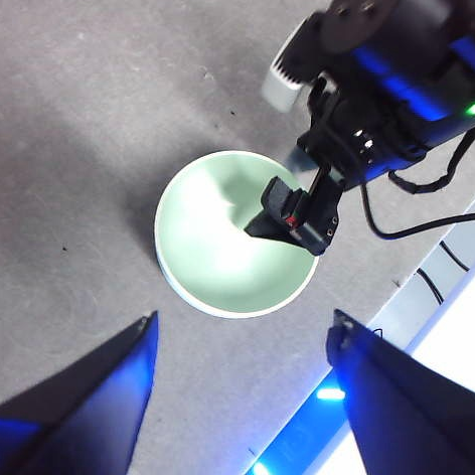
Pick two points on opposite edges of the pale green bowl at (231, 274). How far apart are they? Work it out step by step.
Physical size ≈ 14.2 cm
Edges: (211, 154), (252, 316)
Size in the image = √((252 - 211)² + (316 - 154)²) = 167 px
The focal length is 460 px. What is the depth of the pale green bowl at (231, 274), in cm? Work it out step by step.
Depth = focal length × physical size / size in the image = 460 × 14.2 / 167 = 39.1 cm
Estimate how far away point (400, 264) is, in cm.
48.3
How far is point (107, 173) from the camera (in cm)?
43.8
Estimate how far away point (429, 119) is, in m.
0.260
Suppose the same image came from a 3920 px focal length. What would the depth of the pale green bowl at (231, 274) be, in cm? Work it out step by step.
Depth = focal length × physical size / size in the image = 3920 × 14.2 / 167 = 333.3 cm
